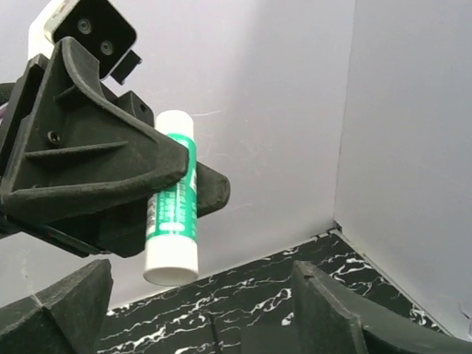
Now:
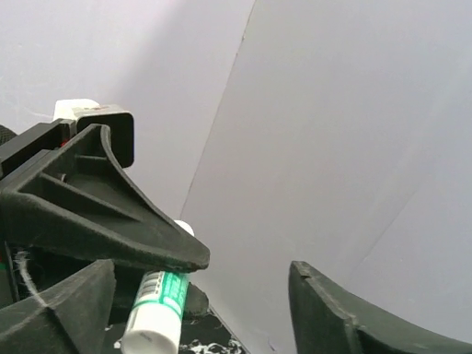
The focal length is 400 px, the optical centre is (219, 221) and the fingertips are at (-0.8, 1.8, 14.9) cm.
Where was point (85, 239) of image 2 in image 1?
[79, 201]
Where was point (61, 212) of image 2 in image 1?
[46, 192]
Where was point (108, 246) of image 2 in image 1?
[98, 197]
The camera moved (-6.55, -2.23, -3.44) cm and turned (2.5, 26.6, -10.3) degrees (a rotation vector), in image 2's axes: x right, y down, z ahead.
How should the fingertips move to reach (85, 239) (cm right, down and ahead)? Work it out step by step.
Match in image 1: (79, 201)
Lens distortion: small
Without the rotation = (79, 201) rotated by (-2.5, -26.6, 10.3) degrees = (-184, 161)
Shift in x = -184 - 85 = -269 px
Pixels from centre = -184 - 219 = -403 px
Depth = (focal length * move right - pixels from centre * move ahead) / shift = (400 * (-6.55) - (-403) * (-3.44)) / (-269) = (-2620 - 1386.32) / (-269) = -4006.32 / (-269) = 14.9 cm
Right of the camera = (x - centre x) * depth / focal length = (85 - 219) * 14.9 / 400 = -5.0 cm
Down from the camera = (y - centre y) * depth / focal length = (239 - 221) * 14.9 / 400 = 0.7 cm
Offset = (right, down, depth) - fingertips = (-5.0, 0.7, 14.9) - (-0.8, 1.8, 14.9) = (-4.2, -1.1, 0.0) cm
Between the fingers? maybe
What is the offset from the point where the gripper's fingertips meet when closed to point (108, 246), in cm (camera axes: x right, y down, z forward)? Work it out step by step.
Match in image 1: (98, 197)
Lens distortion: small
Without the rotation = (98, 197) rotated by (-2.5, -26.6, 10.3) degrees = (-150, 162)
Shift in x = -150 - 108 = -258 px
Pixels from centre = -150 - 219 = -369 px
Depth = (focal length * move right - pixels from centre * move ahead) / shift = (400 * (-6.55) - (-369) * (-3.44)) / (-258) = (-2620 - 1269.36) / (-258) = -3889.36 / (-258) = 15.1 cm
Right of the camera = (x - centre x) * depth / focal length = (108 - 219) * 15.1 / 400 = -4.2 cm
Down from the camera = (y - centre y) * depth / focal length = (246 - 221) * 15.1 / 400 = 0.9 cm
Offset = (right, down, depth) - fingertips = (-4.2, 0.9, 15.1) - (-0.8, 1.8, 14.9) = (-3.4, -0.9, 0.2) cm
Between the fingers? maybe
